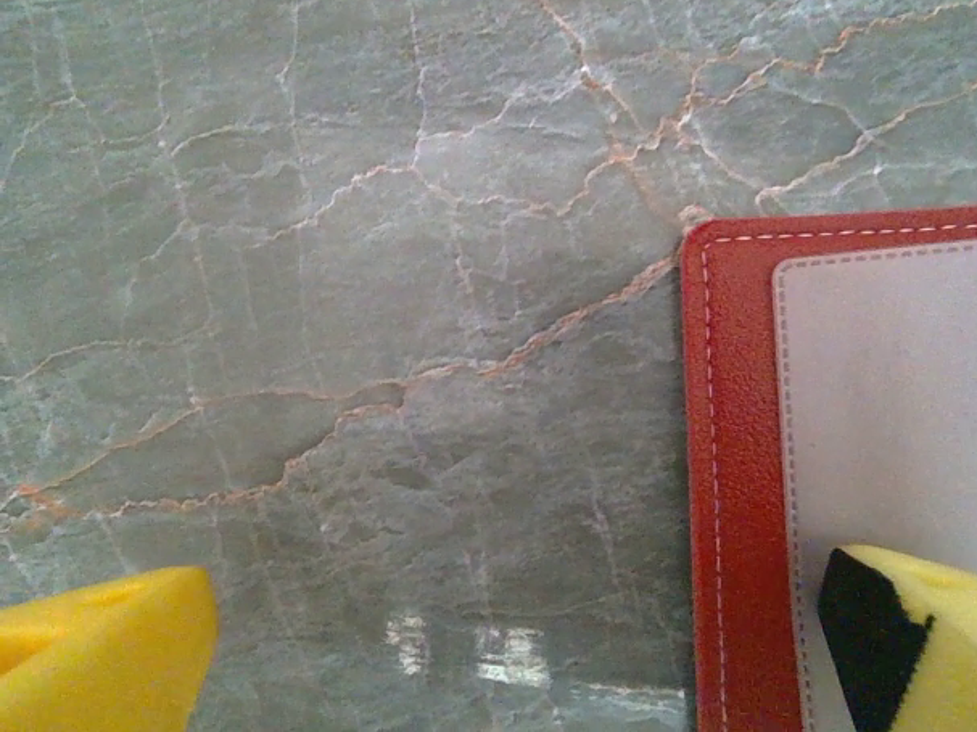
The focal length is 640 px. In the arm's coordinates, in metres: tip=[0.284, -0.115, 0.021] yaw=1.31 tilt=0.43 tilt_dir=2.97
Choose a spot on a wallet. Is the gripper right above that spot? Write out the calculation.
Wallet: at (857, 345)
Going straight down, the gripper lands at: (519, 553)
Offset right in the picture ≈ 0.053 m
Offset up in the picture ≈ 0.033 m
Picture right, in the arm's axes = (cos(yaw), sin(yaw)) = (cos(1.31), sin(1.31)) = (0.258, 0.966)
Picture up, in the arm's axes = (-sin(yaw), cos(yaw)) = (-0.966, 0.258)
Move = offset right × picture right + offset up × picture up = 0.053 × (0.258, 0.966) + 0.033 × (-0.966, 0.258) = (-0.018, 0.060) m
New position = tip + move = (0.284, -0.115) + (-0.018, 0.060) = (0.266, -0.055) m
Length of the move = √((-0.018)² + 0.060²) = 0.063 m
Lined up (within 0.02 m)? 0.063 ≥ 0.02, so no
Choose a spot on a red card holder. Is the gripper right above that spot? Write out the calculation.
Red card holder: at (746, 658)
Going straight down, the gripper lands at: (519, 553)
Offset right in the picture ≈ 0.037 m
Offset up in the picture ≈ -0.017 m
Picture right, in the arm's axes = (cos(yaw), sin(yaw)) = (cos(1.31), sin(1.31)) = (0.258, 0.966)
Picture up, in the arm's axes = (-sin(yaw), cos(yaw)) = (-0.966, 0.258)
Move = offset right × picture right + offset up × picture up = 0.037 × (0.258, 0.966) + (-0.017) × (-0.966, 0.258) = (0.026, 0.031) m
New position = tip + move = (0.284, -0.115) + (0.026, 0.031) = (0.310, -0.084) m
Length of the move = √(0.026² + 0.031²) = 0.040 m
Lined up (within 0.02 m)? 0.040 ≥ 0.02, so no
